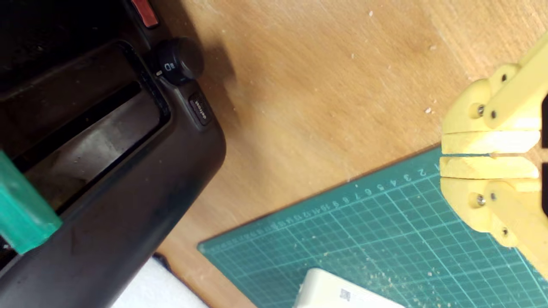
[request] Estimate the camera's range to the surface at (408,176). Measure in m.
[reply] About 0.298 metres
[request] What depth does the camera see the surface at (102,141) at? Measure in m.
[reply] About 0.216 metres
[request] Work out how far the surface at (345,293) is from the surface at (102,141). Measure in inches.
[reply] About 13.4 inches
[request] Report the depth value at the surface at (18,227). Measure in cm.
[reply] About 15.4 centimetres
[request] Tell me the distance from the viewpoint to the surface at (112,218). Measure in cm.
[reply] About 21.5 centimetres
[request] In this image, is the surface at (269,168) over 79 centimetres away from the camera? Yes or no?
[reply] No
